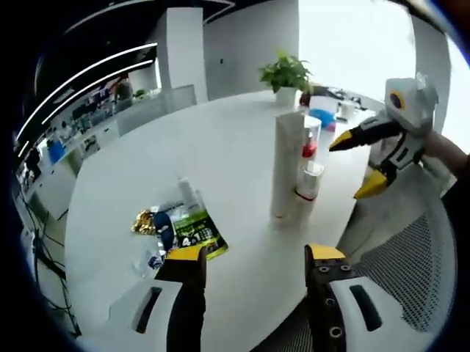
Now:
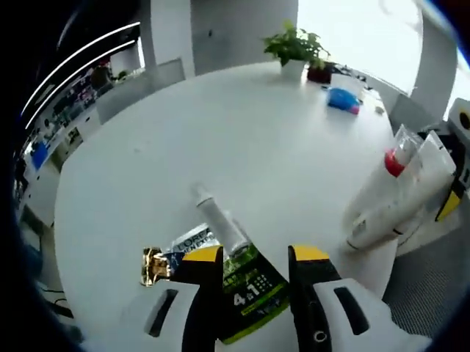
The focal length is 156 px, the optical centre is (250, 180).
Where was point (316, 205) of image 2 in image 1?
[260, 192]
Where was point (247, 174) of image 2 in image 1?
[217, 171]
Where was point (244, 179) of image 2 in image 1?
[214, 174]
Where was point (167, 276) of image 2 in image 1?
[149, 225]
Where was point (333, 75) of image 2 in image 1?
[314, 97]
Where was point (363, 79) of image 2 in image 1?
[358, 100]
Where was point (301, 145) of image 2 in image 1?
[264, 154]
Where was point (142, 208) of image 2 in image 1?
[145, 188]
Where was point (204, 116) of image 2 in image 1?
[200, 134]
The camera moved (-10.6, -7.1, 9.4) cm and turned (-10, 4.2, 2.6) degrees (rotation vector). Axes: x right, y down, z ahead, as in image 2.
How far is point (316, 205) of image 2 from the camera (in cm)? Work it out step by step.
In image 1: (260, 192)
Lens distortion: too large to triangulate
Depth ≈ 22.5 cm
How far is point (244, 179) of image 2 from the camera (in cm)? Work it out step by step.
In image 1: (214, 174)
Lens distortion: small
With the camera's turn undone = (214, 174) rotated by (10, -4.2, -2.6) degrees = (200, 148)
Disparity in x = 200 − 244 = -44 px
Pixels from centre = 200 − 250 = -50 px
Depth = (focal length × move right − pixels from centre × move ahead) / disparity = (156 × (-10.6) − (-50) × 9.4) / (-44) = (-1653.6 − (-470)) / (-44) = -1183.6 / (-44) = 26.9 cm
